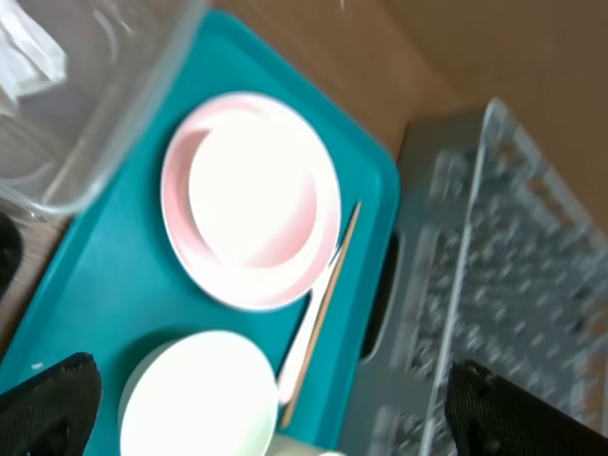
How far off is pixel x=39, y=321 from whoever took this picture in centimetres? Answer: 24.9 centimetres
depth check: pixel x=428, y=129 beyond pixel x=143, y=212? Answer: yes
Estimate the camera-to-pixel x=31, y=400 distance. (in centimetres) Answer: 6.7 centimetres
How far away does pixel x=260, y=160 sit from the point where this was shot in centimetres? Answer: 37.5 centimetres
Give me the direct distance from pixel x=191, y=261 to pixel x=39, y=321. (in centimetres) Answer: 10.8 centimetres
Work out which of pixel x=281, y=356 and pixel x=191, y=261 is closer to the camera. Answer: pixel x=191, y=261
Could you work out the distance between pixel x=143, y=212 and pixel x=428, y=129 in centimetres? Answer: 36.1 centimetres
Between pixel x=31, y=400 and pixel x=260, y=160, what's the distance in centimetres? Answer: 32.2 centimetres
